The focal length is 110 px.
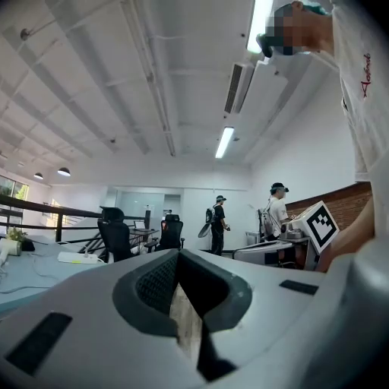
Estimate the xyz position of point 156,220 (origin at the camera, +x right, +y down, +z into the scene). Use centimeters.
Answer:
(-180.4, 125.2, 528.5)

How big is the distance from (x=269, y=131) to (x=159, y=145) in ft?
11.72

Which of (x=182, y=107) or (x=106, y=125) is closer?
(x=182, y=107)

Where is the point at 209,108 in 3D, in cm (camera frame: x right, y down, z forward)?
(40.2, -201.6, 233.0)

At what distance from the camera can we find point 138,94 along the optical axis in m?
1.90

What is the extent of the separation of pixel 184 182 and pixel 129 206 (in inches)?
135.97

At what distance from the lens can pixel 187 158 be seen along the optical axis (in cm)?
424.9

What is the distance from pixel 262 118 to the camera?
2.28 meters

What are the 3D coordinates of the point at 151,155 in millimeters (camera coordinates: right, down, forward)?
(-1687, -1580, 4216)

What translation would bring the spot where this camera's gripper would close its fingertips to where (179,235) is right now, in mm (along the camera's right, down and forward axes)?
(-330, 895, 2395)

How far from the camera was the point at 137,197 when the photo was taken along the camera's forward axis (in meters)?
5.46

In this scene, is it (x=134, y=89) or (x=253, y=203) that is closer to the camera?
(x=134, y=89)

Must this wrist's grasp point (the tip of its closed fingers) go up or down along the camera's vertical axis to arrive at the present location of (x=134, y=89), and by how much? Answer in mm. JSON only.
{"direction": "up", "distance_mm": 2403}

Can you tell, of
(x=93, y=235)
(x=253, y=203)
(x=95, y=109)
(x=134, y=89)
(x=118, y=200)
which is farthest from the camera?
(x=118, y=200)

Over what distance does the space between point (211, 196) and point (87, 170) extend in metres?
5.72

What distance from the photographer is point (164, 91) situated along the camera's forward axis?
68.16 inches

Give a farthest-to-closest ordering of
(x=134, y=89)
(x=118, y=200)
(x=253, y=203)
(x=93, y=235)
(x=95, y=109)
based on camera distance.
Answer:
(x=118, y=200) > (x=253, y=203) > (x=93, y=235) > (x=95, y=109) > (x=134, y=89)

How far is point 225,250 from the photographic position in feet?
11.90

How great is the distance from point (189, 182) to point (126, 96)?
319.9cm

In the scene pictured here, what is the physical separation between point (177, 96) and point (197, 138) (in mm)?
1510

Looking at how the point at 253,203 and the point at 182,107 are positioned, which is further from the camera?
the point at 253,203

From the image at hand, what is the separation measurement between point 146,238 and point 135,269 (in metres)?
3.79

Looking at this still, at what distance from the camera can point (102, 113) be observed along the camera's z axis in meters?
2.24

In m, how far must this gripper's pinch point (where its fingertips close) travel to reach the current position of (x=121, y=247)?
1.28

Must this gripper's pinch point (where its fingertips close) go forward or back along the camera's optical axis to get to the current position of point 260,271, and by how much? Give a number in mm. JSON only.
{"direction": "back", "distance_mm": 48}

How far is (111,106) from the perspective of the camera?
6.260 feet

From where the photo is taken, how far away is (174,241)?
2446mm
